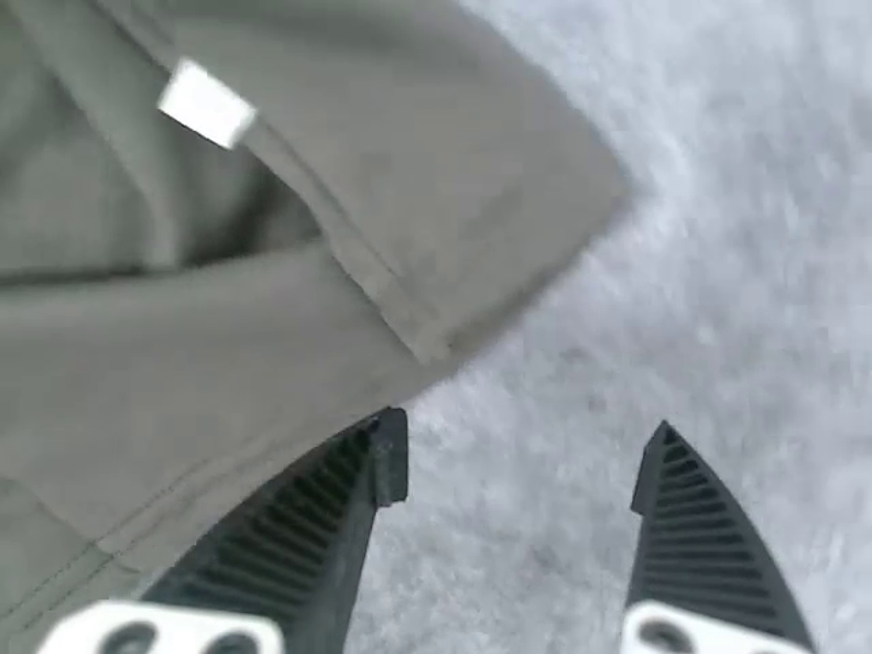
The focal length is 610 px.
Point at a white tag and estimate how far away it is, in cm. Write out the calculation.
Position in the image: (206, 104)
Edges: (190, 129), (222, 82)
Span in pixels = sqrt((222 - 190)^2 + (129 - 82)^2) = 57 px
Physical span ≈ 1.4 cm
Distance from the camera = focal length * physical span / span in pixels = 610 * 1.4 / 57 = 15.0 cm
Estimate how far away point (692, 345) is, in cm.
18.8
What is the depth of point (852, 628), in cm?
23.8
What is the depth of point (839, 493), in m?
0.213
